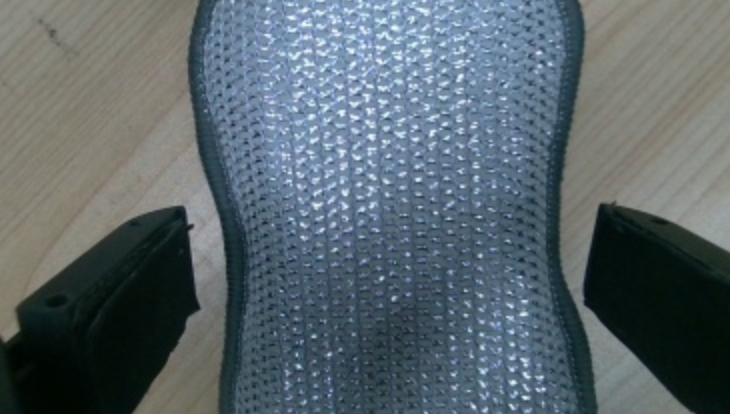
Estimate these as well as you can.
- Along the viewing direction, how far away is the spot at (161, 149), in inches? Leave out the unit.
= 5.1
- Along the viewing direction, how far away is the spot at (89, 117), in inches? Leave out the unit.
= 5.1
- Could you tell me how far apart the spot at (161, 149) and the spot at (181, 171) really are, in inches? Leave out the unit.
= 0.4
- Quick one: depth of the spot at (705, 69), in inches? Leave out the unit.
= 4.9
